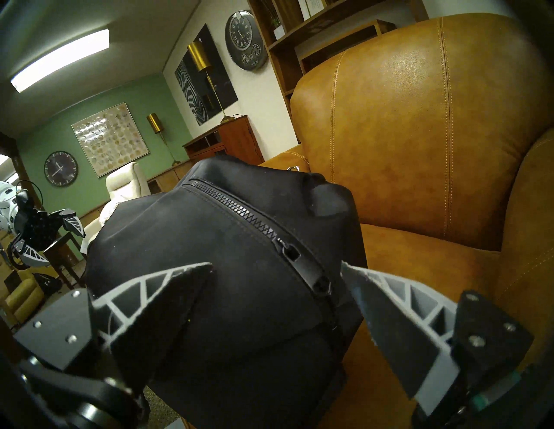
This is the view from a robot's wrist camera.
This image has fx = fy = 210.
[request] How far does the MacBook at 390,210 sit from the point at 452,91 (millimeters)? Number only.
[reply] Not visible
